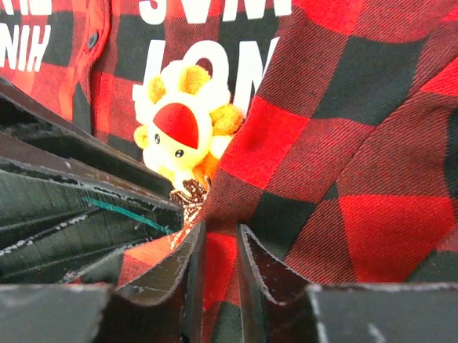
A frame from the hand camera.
**Question:** In an unaltered print of this photo, which half, left or right, should you tell a friend to check for the black button at (x=93, y=39)?
**Answer:** Left.

**Question:** If I pad the canvas so the black button at (x=93, y=39) ends up centred, which side needs the extra padding, right or left?
**Answer:** Left.

